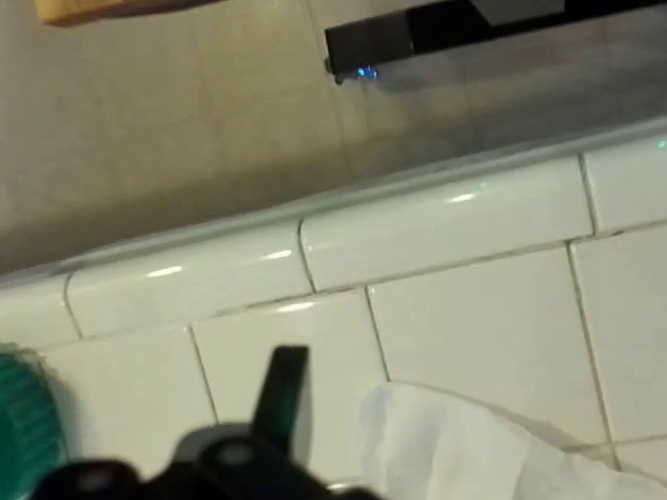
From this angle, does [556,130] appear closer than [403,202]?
No

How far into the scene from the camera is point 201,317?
1.536 feet

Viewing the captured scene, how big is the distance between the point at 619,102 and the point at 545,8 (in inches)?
9.77

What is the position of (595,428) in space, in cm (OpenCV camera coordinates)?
(14.0, 9.5, 40.9)

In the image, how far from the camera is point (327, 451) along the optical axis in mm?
458

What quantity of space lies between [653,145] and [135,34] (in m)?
1.264

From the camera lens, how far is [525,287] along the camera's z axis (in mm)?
407

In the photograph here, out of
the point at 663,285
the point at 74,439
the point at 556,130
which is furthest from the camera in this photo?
the point at 556,130

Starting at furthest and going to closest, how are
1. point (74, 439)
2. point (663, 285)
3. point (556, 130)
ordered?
point (556, 130)
point (74, 439)
point (663, 285)

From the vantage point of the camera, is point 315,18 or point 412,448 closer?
point 412,448

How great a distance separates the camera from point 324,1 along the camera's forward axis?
1357 millimetres

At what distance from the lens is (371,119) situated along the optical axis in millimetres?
1362

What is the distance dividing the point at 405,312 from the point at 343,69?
94.6 centimetres

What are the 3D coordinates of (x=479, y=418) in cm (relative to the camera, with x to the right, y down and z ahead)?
(8.0, 9.2, 42.2)

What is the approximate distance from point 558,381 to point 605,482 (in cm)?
5.7

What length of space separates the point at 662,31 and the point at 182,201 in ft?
2.872

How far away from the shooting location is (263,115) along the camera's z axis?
1427 mm

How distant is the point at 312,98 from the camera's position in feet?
4.566

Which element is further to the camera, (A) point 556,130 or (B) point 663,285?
(A) point 556,130

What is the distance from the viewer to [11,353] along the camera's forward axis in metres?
0.514

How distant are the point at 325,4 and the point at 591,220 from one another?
105.7 cm

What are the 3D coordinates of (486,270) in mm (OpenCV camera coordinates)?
(81, 11, 412)

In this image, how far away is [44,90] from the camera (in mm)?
1561
